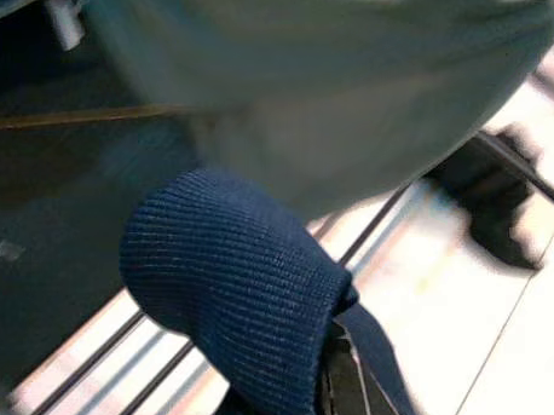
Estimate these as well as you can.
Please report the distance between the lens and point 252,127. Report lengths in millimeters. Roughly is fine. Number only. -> 292
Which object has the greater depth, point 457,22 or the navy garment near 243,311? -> point 457,22
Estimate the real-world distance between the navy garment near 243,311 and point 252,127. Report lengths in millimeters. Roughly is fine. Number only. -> 229
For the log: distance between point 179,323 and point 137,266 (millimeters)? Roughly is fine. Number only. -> 13
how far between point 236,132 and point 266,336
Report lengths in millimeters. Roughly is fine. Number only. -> 241
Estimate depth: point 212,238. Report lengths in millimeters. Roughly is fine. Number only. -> 80
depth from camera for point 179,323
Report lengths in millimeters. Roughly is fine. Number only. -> 86
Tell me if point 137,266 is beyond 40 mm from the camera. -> Yes
